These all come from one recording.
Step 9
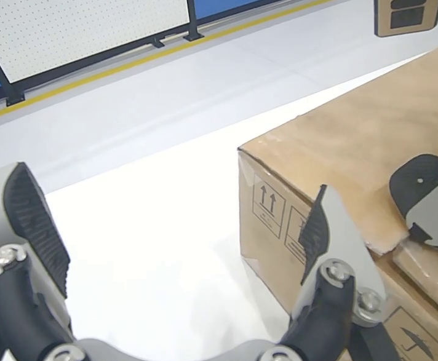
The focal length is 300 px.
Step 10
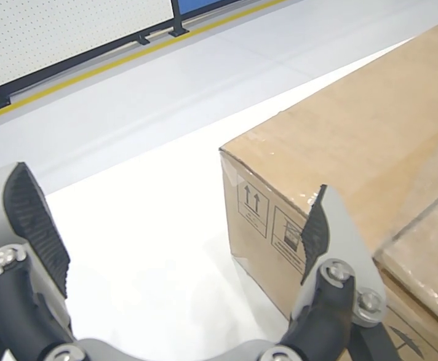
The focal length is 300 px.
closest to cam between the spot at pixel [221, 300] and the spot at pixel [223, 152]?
the spot at pixel [223, 152]
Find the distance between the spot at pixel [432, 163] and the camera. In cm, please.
around 19.4 cm
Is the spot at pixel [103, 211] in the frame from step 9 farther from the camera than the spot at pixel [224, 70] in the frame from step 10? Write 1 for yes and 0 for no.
0
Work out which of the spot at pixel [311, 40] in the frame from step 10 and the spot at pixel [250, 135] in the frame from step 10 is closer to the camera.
the spot at pixel [250, 135] in the frame from step 10
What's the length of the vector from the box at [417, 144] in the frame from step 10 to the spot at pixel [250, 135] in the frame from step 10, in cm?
around 10.7 cm
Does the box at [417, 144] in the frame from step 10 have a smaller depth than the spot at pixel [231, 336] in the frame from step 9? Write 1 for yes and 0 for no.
1
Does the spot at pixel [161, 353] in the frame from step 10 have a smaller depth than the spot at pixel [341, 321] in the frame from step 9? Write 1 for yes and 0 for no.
0
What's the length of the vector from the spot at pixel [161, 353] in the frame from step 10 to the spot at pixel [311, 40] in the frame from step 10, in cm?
around 217.4 cm
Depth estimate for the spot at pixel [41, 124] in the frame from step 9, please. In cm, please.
around 168.6 cm
